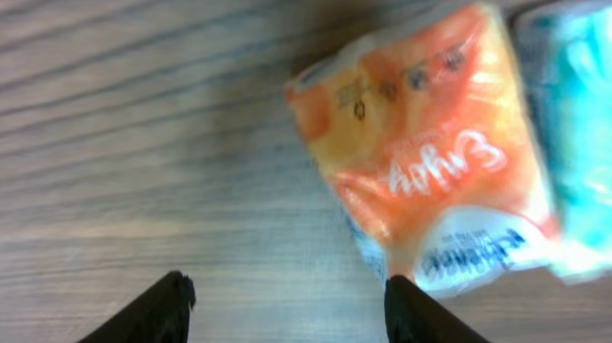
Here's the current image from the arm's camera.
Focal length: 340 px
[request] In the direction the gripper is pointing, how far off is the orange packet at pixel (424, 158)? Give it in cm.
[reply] 0.5 centimetres.
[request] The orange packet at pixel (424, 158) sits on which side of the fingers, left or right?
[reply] Right.
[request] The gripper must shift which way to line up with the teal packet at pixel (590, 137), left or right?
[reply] Right.
